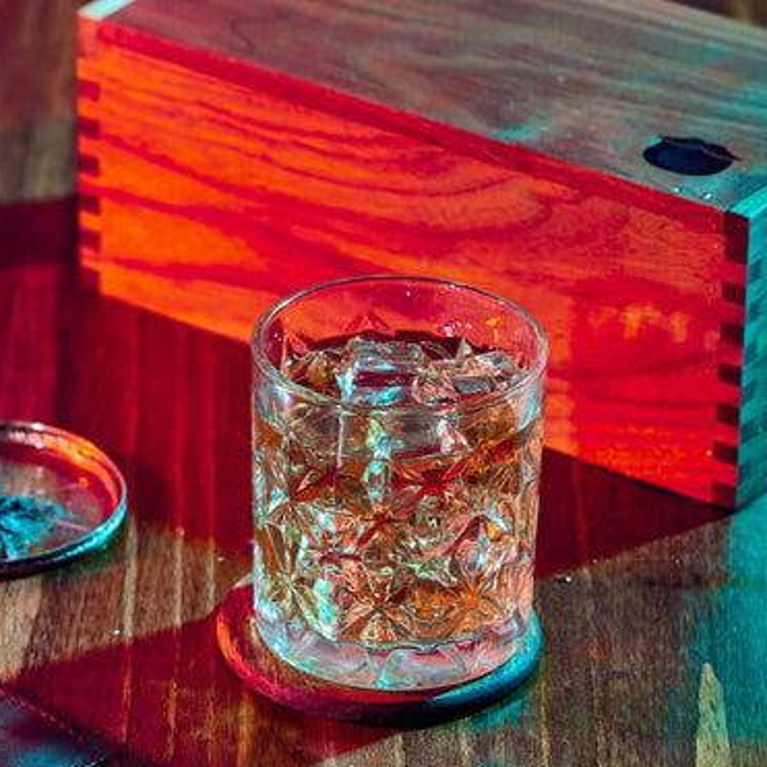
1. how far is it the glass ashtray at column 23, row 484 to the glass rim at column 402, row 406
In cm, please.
19.3 centimetres
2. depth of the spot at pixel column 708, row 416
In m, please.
0.929 metres
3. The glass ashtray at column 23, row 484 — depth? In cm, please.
94.4 centimetres
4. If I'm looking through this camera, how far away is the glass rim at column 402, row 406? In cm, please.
79.1 centimetres
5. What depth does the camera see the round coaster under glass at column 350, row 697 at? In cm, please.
84.0 centimetres
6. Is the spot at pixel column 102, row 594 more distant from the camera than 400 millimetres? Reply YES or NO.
YES
